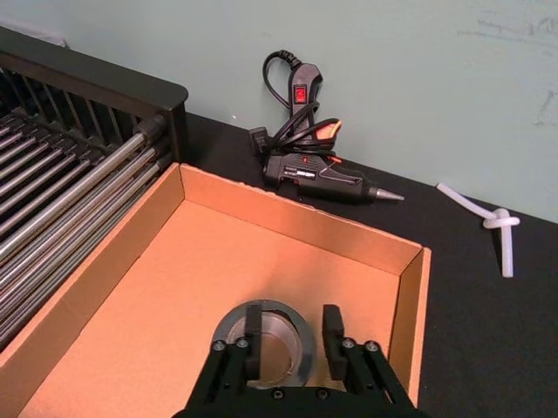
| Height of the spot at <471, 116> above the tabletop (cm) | 8.0 |
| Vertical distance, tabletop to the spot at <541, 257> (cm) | 0.0 |
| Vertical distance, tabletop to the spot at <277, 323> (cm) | 1.6 |
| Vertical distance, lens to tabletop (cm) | 22.2 |
